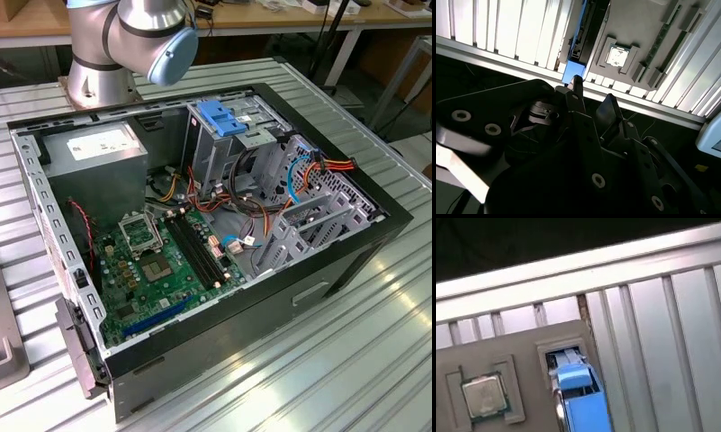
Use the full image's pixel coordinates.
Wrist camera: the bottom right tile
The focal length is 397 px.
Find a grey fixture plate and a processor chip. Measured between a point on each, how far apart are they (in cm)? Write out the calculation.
Grey fixture plate: pixel (524, 342), depth ≈ 35.3 cm
Processor chip: pixel (482, 394), depth ≈ 34.0 cm
Gap in the image plane ≈ 5.6 cm
Depth gap = 35.3 - 34.0 = 1.3 cm
Total distance = sqrt(gap in the image plane^2 + depth gap^2) = sqrt(5.6^2 + 1.3^2) = 5.7 cm
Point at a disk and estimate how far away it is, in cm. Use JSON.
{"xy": [580, 407], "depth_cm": 20.1}
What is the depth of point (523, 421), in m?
0.350
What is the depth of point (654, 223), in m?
1.192
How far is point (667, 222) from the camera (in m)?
1.192
